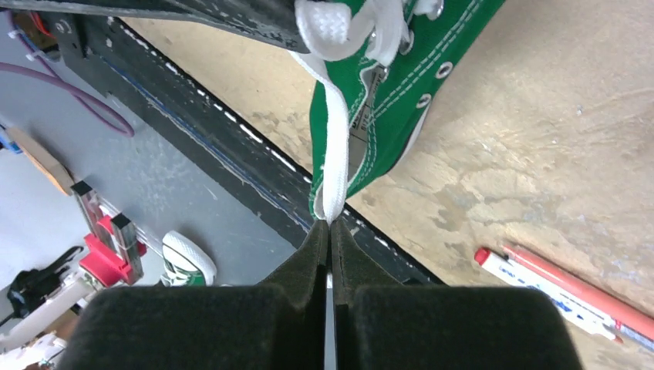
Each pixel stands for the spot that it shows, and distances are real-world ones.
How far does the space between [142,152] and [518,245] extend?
0.450 m

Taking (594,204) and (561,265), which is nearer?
(594,204)

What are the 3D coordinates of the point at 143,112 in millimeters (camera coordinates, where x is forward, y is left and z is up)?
(376, 214, 88)

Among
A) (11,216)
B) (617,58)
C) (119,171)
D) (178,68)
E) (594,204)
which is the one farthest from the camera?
(11,216)

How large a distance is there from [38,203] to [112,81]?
2456mm

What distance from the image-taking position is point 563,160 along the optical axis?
0.180m

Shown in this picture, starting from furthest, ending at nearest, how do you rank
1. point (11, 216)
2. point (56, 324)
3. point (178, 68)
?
point (11, 216) → point (56, 324) → point (178, 68)

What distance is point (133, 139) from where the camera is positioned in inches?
17.25

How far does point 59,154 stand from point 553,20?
2.719 feet

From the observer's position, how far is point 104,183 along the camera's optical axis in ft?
2.066

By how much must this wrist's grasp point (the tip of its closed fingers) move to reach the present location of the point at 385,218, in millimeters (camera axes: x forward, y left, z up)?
(138, -47, -9)

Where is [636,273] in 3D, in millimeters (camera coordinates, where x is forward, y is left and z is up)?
(199, -183, -50)

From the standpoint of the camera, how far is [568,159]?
7.04 inches

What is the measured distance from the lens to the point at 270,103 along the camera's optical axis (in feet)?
0.892

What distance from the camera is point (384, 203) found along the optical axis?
10.88 inches

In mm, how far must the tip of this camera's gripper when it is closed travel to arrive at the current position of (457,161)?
110

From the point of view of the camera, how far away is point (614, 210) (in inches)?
7.19

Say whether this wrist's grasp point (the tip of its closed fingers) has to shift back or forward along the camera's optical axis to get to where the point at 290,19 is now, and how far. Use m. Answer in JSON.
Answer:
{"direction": "back", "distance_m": 0.083}

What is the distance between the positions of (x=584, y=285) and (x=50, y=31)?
54.5 centimetres

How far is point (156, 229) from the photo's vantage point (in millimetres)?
643

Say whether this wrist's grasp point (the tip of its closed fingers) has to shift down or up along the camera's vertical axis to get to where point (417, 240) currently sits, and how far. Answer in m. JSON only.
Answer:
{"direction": "down", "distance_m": 0.027}

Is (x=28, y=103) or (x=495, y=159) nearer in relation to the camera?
(x=495, y=159)

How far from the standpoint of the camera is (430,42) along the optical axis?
0.410ft

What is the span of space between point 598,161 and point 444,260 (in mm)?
140

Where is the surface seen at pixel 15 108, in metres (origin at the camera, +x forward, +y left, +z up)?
(0.616, 0.590, 0.153)

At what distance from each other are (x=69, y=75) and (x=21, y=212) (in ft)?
7.760

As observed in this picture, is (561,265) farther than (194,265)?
No
